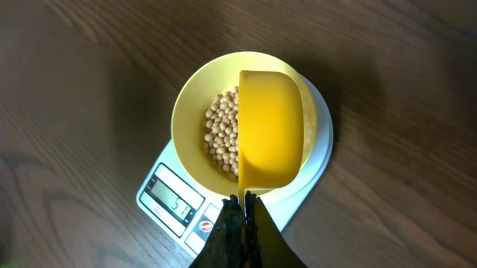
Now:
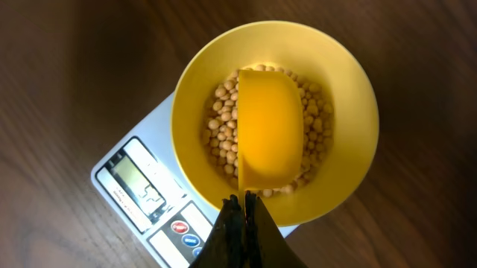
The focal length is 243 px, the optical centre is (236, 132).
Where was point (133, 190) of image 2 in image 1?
[167, 204]
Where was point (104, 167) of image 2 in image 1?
[144, 191]
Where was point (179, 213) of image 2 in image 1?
[203, 215]
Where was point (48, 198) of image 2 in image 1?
[111, 225]
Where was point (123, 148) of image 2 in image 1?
[154, 174]
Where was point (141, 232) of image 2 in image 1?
[179, 236]
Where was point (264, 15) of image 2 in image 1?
[237, 49]
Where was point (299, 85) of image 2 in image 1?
hidden
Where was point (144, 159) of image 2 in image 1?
[171, 179]
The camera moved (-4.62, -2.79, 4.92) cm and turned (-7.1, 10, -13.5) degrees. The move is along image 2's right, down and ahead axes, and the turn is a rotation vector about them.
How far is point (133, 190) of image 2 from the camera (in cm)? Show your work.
In image 1: (167, 204)
Lens distortion: small
Without the rotation = (167, 204) rotated by (7.1, -10, 13.5) degrees = (109, 153)
Parallax in y = 153 - 190 = -37 px
Pixels from centre = 153 - 132 = 21 px
Depth = (focal length * move down - pixels from centre * move ahead) / parallax = (243 * (-2.79) - 21 * 4.92) / (-37) = (-677.97 - 103.32) / (-37) = -781.29 / (-37) = 21.1 cm
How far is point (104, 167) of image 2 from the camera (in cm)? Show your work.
In image 1: (144, 191)
Lens distortion: small
Without the rotation = (144, 191) rotated by (7.1, -10, 13.5) degrees = (85, 134)
Parallax in y = 134 - 167 = -33 px
Pixels from centre = 134 - 132 = 2 px
Depth = (focal length * move down - pixels from centre * move ahead) / parallax = (243 * (-2.79) - 2 * 4.92) / (-33) = (-677.97 - 9.84) / (-33) = -687.81 / (-33) = 20.8 cm
